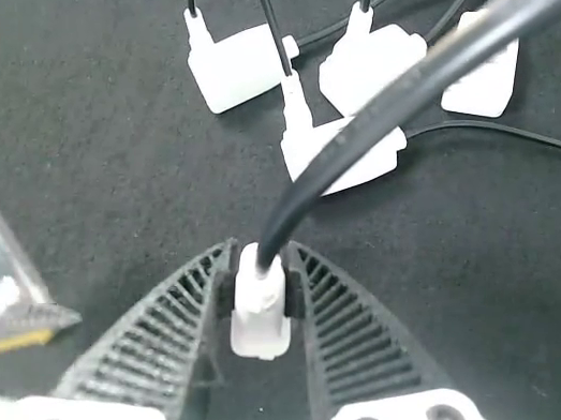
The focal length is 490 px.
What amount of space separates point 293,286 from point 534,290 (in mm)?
136

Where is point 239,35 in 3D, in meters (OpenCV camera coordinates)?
(-0.021, -0.089, 0.247)

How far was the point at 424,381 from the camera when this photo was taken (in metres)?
0.09

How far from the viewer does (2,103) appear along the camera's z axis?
0.945 ft

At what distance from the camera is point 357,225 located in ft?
0.74

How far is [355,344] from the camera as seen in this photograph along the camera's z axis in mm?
93

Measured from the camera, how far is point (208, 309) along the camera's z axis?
4.05 inches

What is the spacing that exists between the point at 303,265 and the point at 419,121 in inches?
5.79

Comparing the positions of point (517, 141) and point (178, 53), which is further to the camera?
point (178, 53)

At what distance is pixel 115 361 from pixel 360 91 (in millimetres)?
181

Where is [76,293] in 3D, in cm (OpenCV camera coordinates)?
(-9.9, 4.0, 24.1)

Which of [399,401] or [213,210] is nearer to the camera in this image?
[399,401]

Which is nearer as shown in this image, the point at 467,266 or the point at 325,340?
the point at 325,340

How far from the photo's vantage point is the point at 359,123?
0.07 m

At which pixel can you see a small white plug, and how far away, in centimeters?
(260, 318), 11.9 centimeters

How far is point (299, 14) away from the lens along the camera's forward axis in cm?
27.1

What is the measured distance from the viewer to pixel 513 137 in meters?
0.23

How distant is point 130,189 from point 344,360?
0.19m
